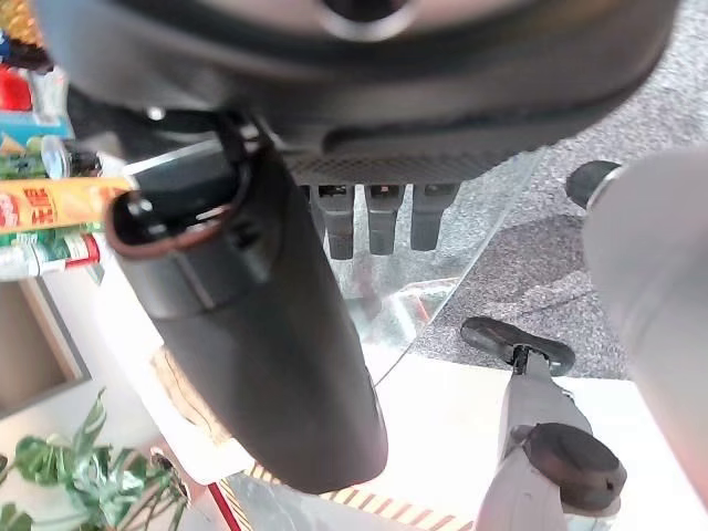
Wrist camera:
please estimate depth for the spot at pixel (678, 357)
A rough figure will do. 0.15 meters
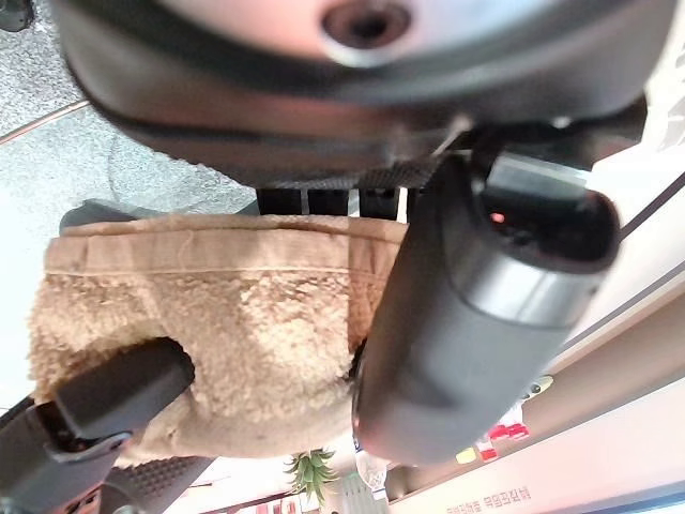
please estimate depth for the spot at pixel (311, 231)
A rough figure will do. 0.09 meters
